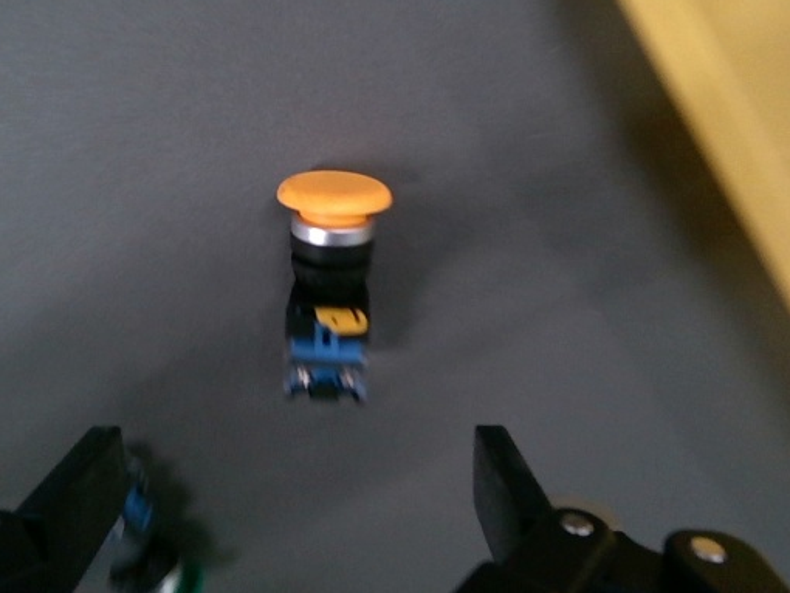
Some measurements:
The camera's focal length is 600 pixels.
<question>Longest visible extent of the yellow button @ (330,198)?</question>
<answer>37 mm.</answer>
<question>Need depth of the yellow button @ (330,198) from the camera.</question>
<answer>189 mm.</answer>
